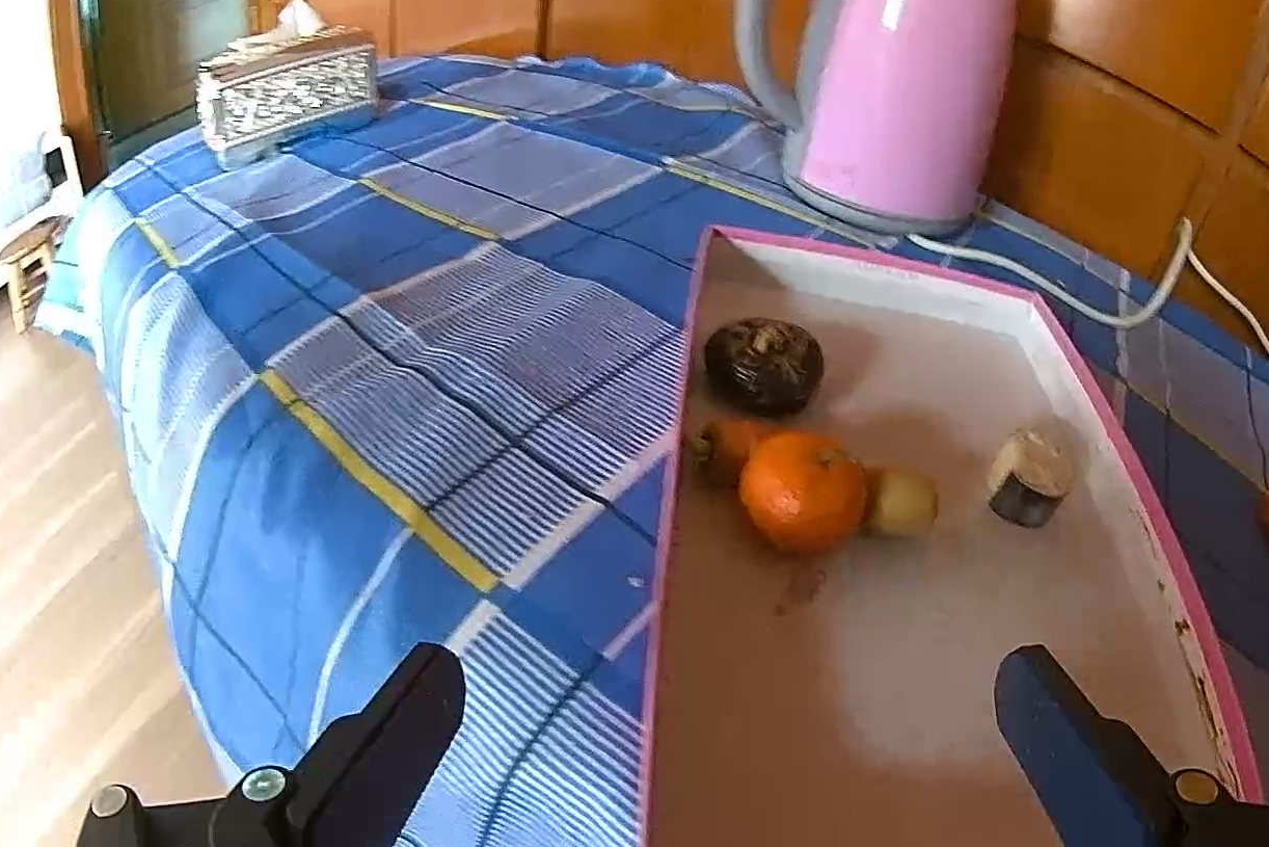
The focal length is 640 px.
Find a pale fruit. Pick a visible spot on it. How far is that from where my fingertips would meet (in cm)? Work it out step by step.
Where the fingertips would meet: pixel (727, 626), depth ≈ 13.1 cm
Pale fruit: pixel (902, 502), depth ≈ 19.8 cm
Ahead = object depth − fingertip depth = 19.8 − 13.1 = 6.7 cm
Right of the fingertips ≈ 5.6 cm
Down from the fingertips ≈ -2.1 cm
Total distance = √(ahead² + right² + down²) = √(6.7² + 5.6² + (-2.1)²) = 9.0 cm
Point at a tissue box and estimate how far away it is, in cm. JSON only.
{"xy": [288, 89], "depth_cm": 38.2}
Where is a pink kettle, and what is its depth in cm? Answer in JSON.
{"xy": [895, 58], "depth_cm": 32.0}
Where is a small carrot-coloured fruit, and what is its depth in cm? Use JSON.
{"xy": [729, 448], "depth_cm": 20.6}
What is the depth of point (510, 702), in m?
0.159
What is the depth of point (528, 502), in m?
0.201
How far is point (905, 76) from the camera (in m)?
0.327
